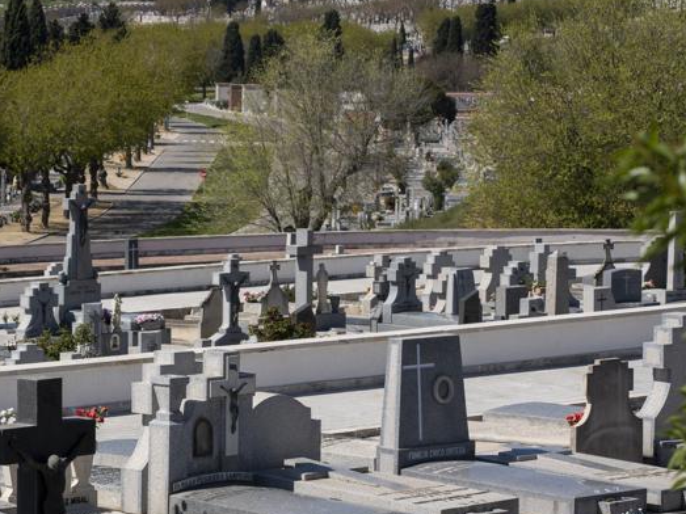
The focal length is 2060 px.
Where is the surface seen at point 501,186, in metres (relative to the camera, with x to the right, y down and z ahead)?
(3.84, -1.71, 50.57)

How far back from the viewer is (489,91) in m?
55.8

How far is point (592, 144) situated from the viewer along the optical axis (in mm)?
49383

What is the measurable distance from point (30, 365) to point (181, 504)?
7.15m

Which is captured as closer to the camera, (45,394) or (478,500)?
(45,394)

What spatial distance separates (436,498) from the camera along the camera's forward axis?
16671 millimetres

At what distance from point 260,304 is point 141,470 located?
1458cm

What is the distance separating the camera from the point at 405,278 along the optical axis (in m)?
30.4

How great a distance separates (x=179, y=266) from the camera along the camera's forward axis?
3857 centimetres

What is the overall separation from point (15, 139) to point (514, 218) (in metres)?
16.6

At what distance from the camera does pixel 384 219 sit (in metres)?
60.6

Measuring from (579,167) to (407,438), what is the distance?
3195 cm

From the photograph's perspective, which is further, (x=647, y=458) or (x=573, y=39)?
(x=573, y=39)

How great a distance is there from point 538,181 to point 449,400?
32048 millimetres

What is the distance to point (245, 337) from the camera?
91.5 feet

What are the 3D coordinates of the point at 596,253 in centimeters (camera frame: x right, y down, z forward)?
(481, -6, 3977)

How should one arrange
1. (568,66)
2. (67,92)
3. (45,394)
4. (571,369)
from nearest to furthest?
1. (45,394)
2. (571,369)
3. (568,66)
4. (67,92)

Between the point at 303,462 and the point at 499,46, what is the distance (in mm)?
38315

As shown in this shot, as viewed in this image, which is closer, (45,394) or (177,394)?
(45,394)

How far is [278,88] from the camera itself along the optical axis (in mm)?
55937

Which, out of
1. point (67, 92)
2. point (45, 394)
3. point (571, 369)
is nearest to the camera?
point (45, 394)

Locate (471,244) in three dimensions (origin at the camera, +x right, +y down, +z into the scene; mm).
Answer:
(2619, -255, 42518)

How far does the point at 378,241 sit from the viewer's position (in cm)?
4359
